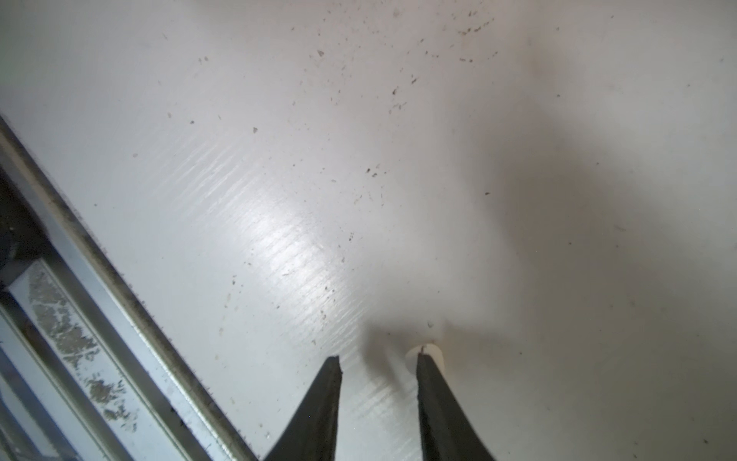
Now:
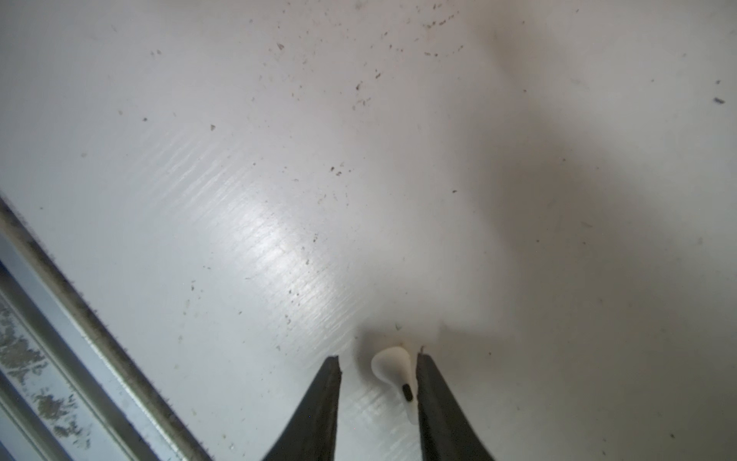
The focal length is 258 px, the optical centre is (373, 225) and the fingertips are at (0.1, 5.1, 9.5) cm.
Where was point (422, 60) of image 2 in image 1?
[457, 66]
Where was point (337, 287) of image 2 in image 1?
[371, 285]
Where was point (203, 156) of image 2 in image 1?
[245, 158]
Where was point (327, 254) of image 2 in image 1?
[362, 252]
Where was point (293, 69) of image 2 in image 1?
[332, 74]
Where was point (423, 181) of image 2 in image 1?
[456, 183]
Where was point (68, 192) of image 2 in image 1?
[120, 190]
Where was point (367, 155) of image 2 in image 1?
[402, 157]
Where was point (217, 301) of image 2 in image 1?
[257, 295]
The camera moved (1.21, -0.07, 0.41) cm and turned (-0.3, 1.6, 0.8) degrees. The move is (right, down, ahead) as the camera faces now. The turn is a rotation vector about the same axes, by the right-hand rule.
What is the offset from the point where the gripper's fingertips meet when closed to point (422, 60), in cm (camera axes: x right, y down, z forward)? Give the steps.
Match in image 1: (457, 66)
Lens distortion: small
Without the rotation = (457, 66) rotated by (0.3, -1.6, -0.8) degrees = (447, 64)
Parallax in x = 447 - 422 = 25 px
Pixels from centre = 447 - 373 = 74 px
Depth = (focal length · move right - pixels from centre · move ahead) / parallax = (258 · 1.21 - 74 · 0.41) / 25 = (312.18 - 30.34) / 25 = 281.84 / 25 = 11.3 cm
Right of the camera ≈ 2.1 cm
Down from the camera ≈ -6.7 cm
Offset = (right, down, depth) - fingertips = (2.1, -6.7, 11.3) - (0.1, 5.1, 9.5) = (2.0, -11.8, 1.8) cm
Between the fingers? no
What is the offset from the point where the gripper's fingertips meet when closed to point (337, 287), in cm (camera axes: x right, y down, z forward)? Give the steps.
Match in image 1: (371, 285)
Lens distortion: small
Without the rotation = (371, 285) rotated by (0.3, -1.6, -0.8) degrees = (365, 284)
Parallax in x = 365 - 337 = 28 px
Pixels from centre = 365 - 373 = -8 px
Depth = (focal length · move right - pixels from centre · move ahead) / parallax = (258 · 1.21 - (-8) · 0.41) / 28 = (312.18 - (-3.28)) / 28 = 315.46 / 28 = 11.3 cm
Right of the camera ≈ -1.6 cm
Down from the camera ≈ 2.5 cm
Offset = (right, down, depth) - fingertips = (-1.6, 2.5, 11.3) - (0.1, 5.1, 9.5) = (-1.7, -2.6, 1.8) cm
Between the fingers? no
